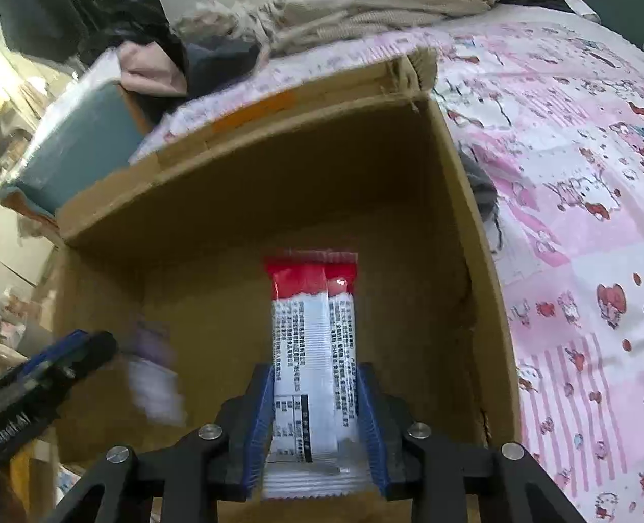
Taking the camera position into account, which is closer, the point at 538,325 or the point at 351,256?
the point at 351,256

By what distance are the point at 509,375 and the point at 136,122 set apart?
0.93 meters

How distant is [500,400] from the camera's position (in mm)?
94

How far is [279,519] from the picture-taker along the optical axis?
10.7 cm

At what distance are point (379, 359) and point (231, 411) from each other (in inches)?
4.90

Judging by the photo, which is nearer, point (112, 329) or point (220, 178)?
point (220, 178)

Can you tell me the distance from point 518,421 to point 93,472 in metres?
0.12

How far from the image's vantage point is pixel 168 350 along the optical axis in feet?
0.80

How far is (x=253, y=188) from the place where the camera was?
0.18 meters

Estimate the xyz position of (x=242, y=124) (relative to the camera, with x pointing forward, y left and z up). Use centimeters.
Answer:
(30.9, 8.3, 15.0)

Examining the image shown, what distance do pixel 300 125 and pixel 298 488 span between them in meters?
0.16

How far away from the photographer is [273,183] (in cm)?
18.0

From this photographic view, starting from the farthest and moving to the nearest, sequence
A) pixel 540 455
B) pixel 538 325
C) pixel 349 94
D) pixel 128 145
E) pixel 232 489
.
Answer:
pixel 128 145
pixel 349 94
pixel 538 325
pixel 540 455
pixel 232 489

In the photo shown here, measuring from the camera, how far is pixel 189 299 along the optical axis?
0.837ft

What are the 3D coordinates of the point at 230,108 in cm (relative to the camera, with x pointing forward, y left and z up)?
(60.1, 19.2, 33.4)

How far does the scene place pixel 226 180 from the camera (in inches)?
6.72

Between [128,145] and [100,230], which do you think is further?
[128,145]

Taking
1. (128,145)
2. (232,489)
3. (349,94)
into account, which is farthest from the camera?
(128,145)

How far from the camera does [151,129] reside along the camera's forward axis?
759mm

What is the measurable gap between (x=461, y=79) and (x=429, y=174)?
0.31 m

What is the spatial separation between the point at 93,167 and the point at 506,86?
0.74 metres

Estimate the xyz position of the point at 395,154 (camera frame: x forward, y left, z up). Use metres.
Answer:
(0.162, -0.040, 0.059)

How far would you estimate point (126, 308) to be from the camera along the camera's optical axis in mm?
249
